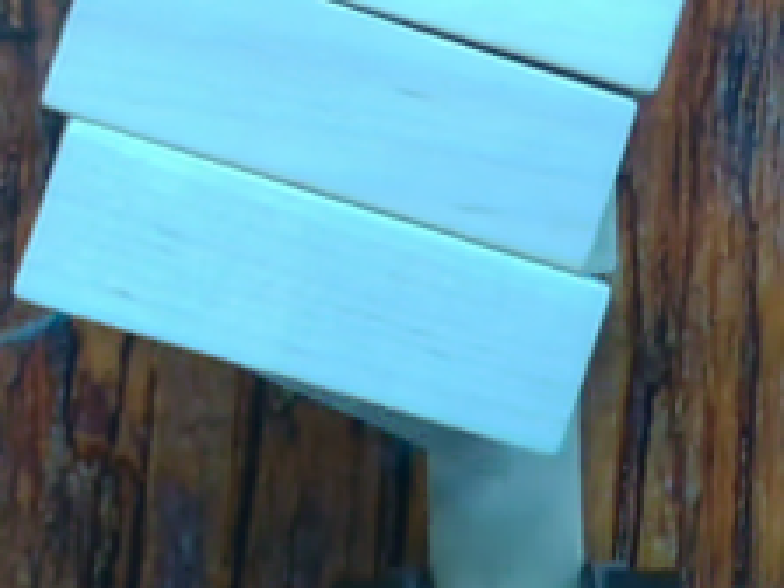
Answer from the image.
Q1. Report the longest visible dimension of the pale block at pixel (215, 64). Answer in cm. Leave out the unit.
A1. 7.4

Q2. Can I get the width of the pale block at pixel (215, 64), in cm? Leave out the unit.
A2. 2.4

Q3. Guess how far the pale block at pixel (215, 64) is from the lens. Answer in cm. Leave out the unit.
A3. 20.9

